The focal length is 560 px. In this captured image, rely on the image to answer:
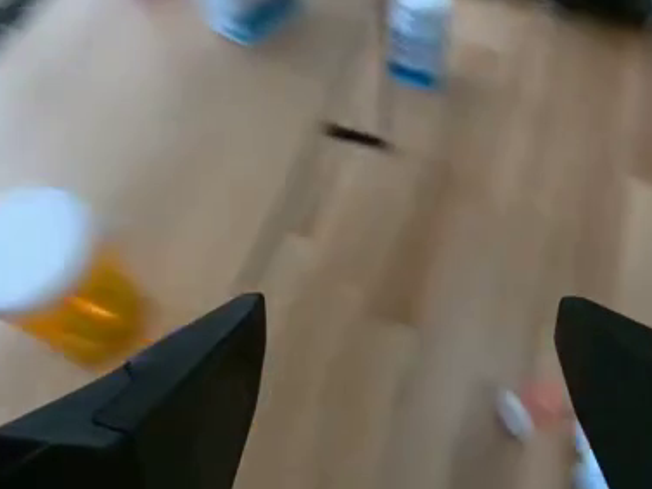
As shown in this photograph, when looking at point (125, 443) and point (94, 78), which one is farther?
point (94, 78)

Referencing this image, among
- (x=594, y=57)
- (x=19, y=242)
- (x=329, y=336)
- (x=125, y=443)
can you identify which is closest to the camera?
(x=125, y=443)

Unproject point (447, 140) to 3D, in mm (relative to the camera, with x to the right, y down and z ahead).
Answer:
(102, -87, 460)

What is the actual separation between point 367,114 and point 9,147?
0.911ft

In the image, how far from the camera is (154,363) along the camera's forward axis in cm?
7.6

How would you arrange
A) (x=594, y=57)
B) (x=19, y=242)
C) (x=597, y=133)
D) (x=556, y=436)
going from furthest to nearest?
(x=594, y=57)
(x=597, y=133)
(x=556, y=436)
(x=19, y=242)

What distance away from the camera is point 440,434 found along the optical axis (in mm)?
347

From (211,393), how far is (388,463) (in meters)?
0.290

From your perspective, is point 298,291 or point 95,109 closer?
point 95,109

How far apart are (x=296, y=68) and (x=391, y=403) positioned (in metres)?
0.213

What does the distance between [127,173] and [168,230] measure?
0.132 feet

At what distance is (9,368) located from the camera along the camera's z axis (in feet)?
0.763

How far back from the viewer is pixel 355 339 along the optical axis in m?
0.382

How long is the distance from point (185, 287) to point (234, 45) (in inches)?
5.81

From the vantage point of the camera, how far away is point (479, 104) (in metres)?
0.476

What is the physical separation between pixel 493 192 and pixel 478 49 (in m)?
0.163

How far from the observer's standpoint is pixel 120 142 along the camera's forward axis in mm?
285

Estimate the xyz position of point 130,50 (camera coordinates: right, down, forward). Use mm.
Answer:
(-109, -108, 318)

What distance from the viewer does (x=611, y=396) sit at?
0.085 metres

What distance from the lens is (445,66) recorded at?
1.645 feet

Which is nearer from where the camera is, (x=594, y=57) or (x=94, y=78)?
(x=94, y=78)

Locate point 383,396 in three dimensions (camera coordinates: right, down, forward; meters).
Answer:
(0.037, 0.097, 0.361)

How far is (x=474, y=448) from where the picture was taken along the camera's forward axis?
34.1 cm
